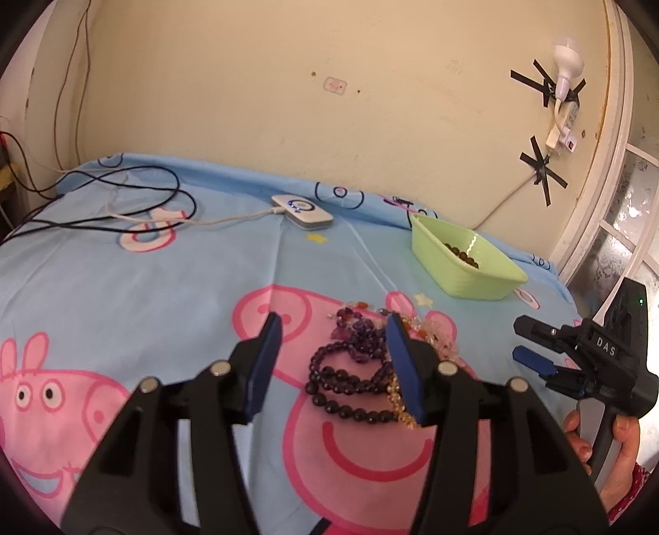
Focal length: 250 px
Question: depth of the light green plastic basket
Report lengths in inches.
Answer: 10.8 inches.

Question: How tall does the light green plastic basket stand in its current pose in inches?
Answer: 2.1 inches.

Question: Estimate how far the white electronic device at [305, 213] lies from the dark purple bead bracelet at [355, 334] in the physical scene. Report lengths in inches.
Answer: 8.3 inches.

